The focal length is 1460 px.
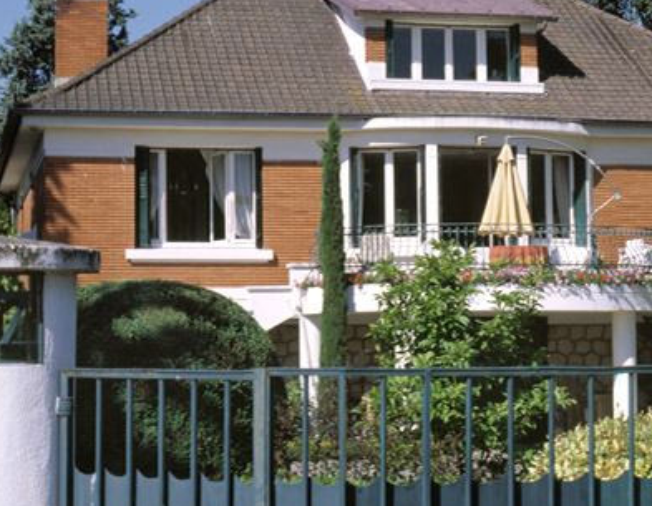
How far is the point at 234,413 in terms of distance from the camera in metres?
12.0

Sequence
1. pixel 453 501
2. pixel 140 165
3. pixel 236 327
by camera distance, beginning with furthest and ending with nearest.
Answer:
pixel 140 165 → pixel 236 327 → pixel 453 501

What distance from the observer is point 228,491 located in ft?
22.8

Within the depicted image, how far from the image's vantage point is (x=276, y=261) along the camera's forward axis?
2401 centimetres

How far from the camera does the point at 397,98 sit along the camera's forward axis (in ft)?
80.9

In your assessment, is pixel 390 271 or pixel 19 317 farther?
pixel 390 271

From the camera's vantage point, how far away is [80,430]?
1072 cm

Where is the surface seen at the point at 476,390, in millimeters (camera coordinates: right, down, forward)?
(1836, 1674, 17759)

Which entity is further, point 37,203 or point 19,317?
point 37,203

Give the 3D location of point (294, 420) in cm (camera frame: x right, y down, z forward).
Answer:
(-28, 149, 1306)

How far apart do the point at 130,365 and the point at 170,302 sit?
108 cm

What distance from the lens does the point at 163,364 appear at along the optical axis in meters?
12.7

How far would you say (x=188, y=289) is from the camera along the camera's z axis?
13732 mm

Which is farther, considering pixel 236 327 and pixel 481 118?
pixel 481 118

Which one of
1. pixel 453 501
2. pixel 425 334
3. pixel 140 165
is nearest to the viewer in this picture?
pixel 453 501

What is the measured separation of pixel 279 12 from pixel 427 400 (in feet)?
67.9

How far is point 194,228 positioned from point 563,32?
28.2 feet

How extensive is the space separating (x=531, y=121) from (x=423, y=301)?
5.95 meters

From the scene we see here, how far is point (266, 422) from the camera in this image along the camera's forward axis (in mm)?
6829

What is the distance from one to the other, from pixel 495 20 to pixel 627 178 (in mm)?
3587

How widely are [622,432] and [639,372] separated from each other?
3.03m

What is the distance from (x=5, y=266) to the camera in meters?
7.01

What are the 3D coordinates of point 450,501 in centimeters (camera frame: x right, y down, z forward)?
(59, 118, 697)
